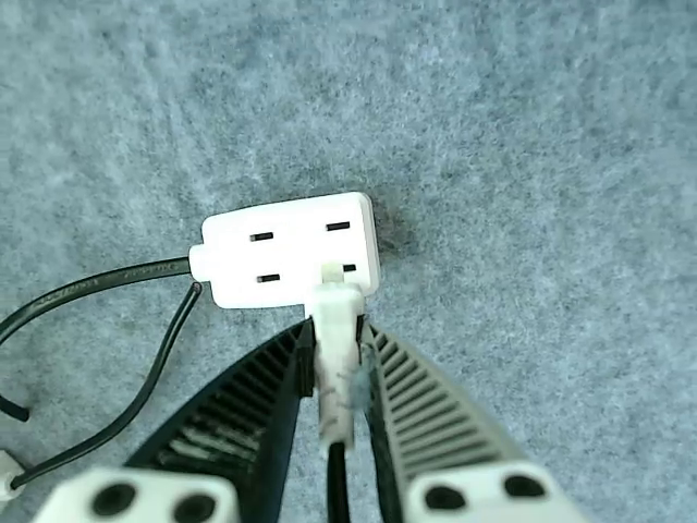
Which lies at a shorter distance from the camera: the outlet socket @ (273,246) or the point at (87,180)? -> Closer: the outlet socket @ (273,246)
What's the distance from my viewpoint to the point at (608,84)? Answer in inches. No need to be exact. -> 6 inches.
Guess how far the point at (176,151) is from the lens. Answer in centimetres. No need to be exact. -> 17 centimetres from the camera.
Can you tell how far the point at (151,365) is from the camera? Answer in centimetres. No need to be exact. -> Close to 21 centimetres.
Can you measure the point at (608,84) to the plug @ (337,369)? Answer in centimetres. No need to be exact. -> approx 12 centimetres
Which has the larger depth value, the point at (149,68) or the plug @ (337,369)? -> The point at (149,68) is more distant.
